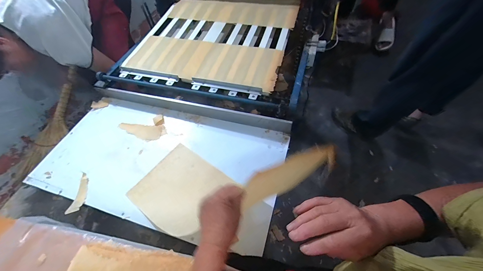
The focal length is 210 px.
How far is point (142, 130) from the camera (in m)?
0.88
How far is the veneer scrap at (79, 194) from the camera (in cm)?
74.1
